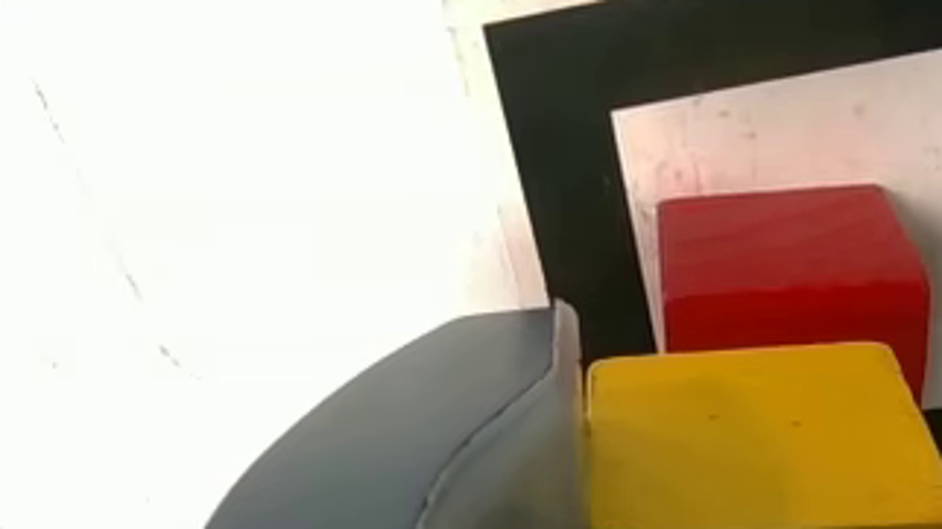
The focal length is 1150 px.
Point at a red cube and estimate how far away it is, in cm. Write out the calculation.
Pixel: (791, 276)
Edges: (662, 293), (928, 293)
Size in the image = 928 − 662 = 266 px
Actual size ≈ 3.9 cm
Distance = focal length × actual size / size in the image = 1150 × 3.9 / 266 = 16.9 cm
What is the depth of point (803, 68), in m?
0.19
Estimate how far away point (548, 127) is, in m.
0.20
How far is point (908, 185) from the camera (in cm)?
20.1
